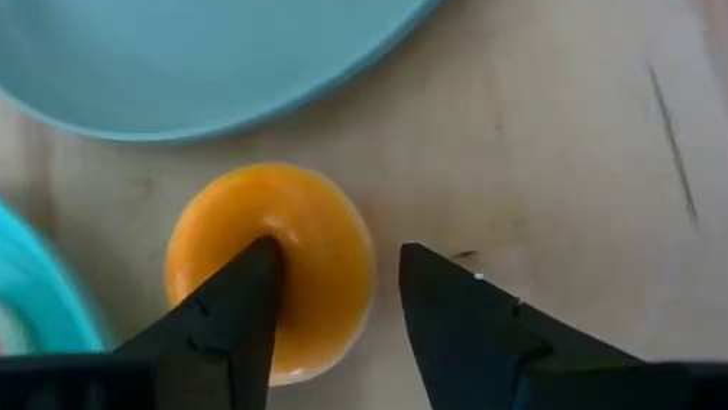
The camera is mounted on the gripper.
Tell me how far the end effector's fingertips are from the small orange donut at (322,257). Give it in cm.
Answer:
around 1.0cm
